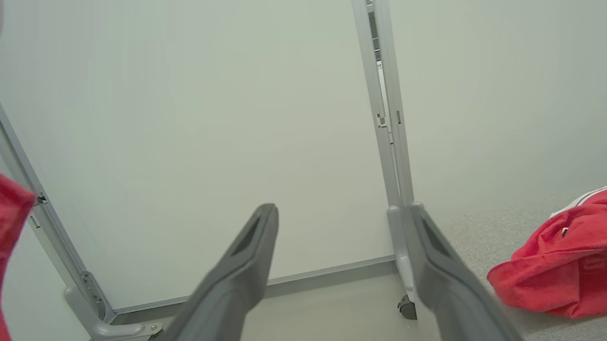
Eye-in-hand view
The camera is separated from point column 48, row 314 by 80 cm.
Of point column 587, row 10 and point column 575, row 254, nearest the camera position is point column 575, row 254.
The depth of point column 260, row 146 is 86 cm.
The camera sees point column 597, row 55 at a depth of 72 cm.
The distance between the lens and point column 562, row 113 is 76 cm.
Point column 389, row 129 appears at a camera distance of 82 cm.
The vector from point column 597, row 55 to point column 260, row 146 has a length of 88 cm.
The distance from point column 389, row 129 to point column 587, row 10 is 54 cm.
